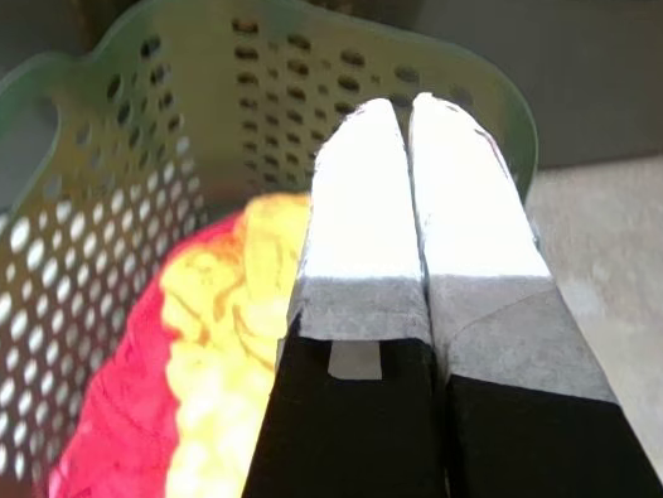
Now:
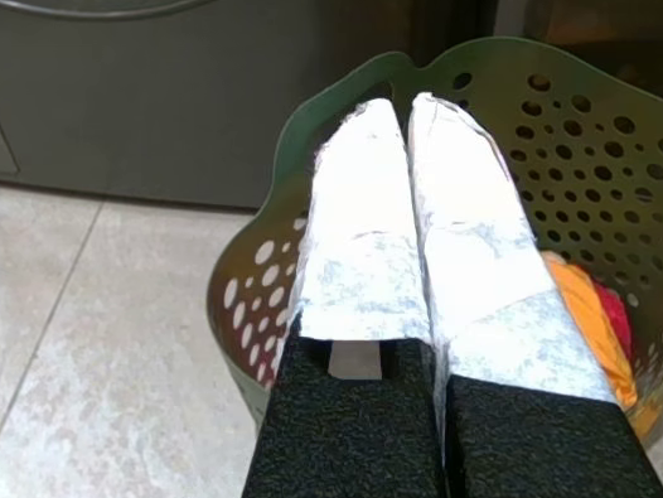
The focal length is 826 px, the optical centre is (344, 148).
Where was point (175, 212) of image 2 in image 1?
out of view
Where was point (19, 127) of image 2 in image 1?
out of view
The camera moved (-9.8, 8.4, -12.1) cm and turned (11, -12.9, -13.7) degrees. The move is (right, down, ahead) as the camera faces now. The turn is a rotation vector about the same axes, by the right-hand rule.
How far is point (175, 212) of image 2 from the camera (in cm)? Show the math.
In image 1: out of view, so can't triangulate
Depth by eye ≈ 95.8 cm
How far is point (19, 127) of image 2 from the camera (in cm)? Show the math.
In image 1: out of view, so can't triangulate
Depth by eye ≈ 88.1 cm
